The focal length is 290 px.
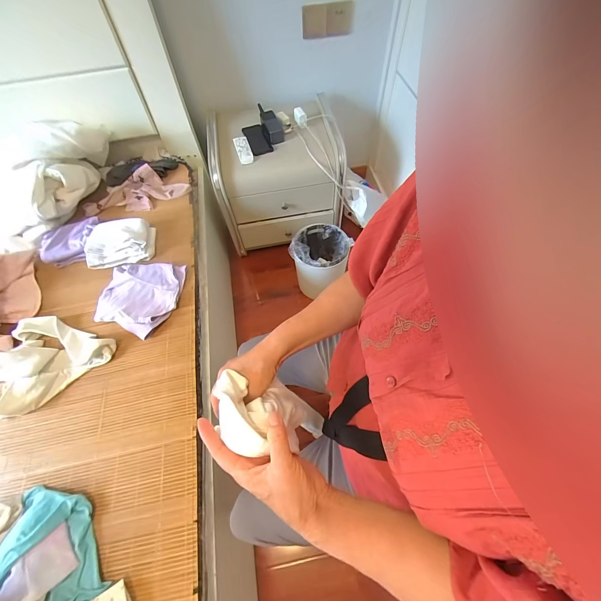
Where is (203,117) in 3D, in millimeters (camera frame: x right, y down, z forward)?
(-416, -789, 1230)

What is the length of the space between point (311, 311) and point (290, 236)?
903mm

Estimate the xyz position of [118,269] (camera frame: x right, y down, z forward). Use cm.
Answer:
(-53.5, -9.1, 84.0)

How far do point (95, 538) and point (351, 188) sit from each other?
4.017 feet

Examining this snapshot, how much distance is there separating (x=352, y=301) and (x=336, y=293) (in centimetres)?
2.7

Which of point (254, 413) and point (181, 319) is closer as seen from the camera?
point (254, 413)

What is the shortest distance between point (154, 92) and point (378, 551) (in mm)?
1401

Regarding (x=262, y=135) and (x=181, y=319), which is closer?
(x=181, y=319)

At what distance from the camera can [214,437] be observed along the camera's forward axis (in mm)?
326

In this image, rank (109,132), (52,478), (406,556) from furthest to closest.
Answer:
1. (109,132)
2. (52,478)
3. (406,556)

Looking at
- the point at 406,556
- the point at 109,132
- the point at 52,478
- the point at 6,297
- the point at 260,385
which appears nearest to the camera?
the point at 406,556

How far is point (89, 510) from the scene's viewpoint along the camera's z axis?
559 millimetres

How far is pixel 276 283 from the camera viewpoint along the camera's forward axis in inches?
51.78

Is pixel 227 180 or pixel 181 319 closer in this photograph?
pixel 181 319

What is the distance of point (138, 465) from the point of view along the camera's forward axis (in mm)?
602

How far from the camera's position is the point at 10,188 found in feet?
2.927

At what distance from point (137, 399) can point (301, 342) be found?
0.489m

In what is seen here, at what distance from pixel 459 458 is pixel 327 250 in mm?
1013

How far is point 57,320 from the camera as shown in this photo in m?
0.763

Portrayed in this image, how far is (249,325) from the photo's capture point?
117.7 centimetres

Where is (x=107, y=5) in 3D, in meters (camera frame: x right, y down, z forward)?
(-0.575, -0.880, 0.852)

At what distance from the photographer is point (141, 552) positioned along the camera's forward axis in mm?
531

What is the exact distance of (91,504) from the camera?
1.869 ft
